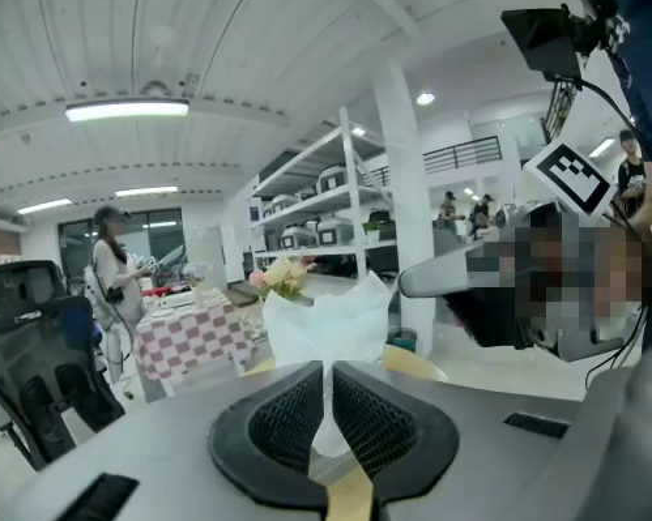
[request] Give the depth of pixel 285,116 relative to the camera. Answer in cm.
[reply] 241.3 centimetres
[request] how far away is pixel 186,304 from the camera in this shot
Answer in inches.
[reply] 47.6 inches
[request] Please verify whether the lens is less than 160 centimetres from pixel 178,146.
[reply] Nope
